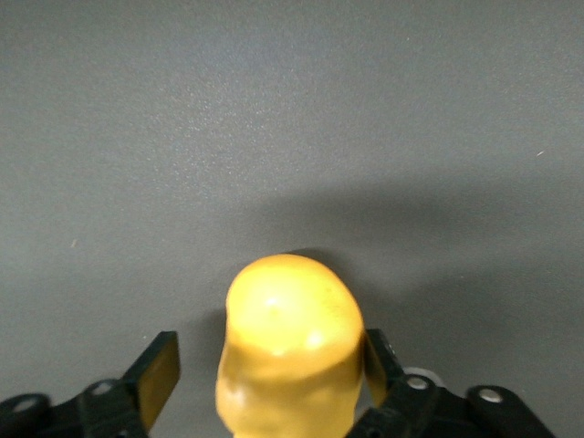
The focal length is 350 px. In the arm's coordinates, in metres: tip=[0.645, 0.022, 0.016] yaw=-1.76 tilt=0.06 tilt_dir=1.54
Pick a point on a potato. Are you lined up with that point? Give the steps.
Potato: at (287, 337)
Where the gripper would land: (272, 356)
Error right in the image: about 0.011 m
Error up in the image: about 0.023 m
Image right, in the arm's axes = (cos(yaw), sin(yaw)) = (cos(-1.76), sin(-1.76)) = (-0.188, -0.982)
Image up, in the arm's axes = (-sin(yaw), cos(yaw)) = (0.982, -0.188)
Move = error right * image right + error up * image up = 0.011 * (-0.188, -0.982) + 0.023 * (0.982, -0.188) = (0.021, -0.015) m
Target = tip + move = (0.645, 0.022) + (0.021, -0.015) = (0.666, 0.007) m
Length of the move = sqrt(0.021^2 + (-0.015)^2) = 0.026 m
Lined up (within 0.02 m)? 0.026 >= 0.02, so no
